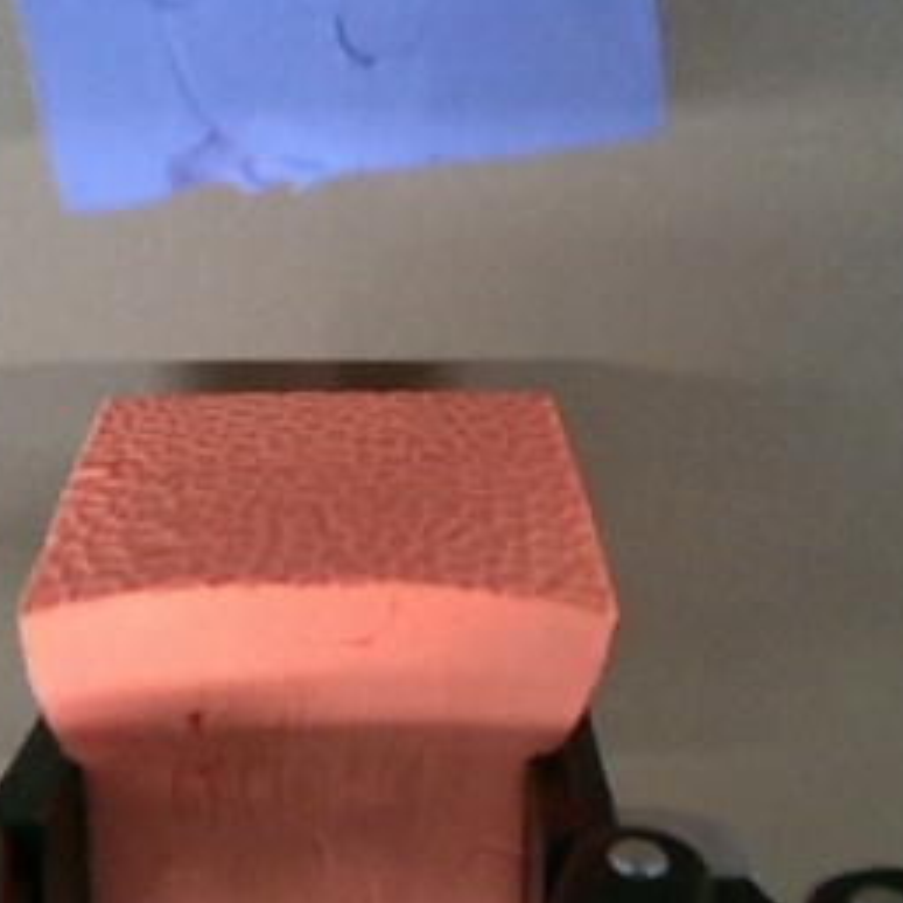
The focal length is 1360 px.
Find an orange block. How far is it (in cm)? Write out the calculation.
Pixel: (313, 614)
Opposite edges: (68, 749), (540, 749)
Size in pixels = 540 - 68 = 472 px
Real size ~ 4.8 cm
Depth = focal length * real size / size in pixels = 1360 * 4.8 / 472 = 13.8 cm
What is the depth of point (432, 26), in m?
0.13
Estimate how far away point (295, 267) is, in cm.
20.0
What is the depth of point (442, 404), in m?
0.18
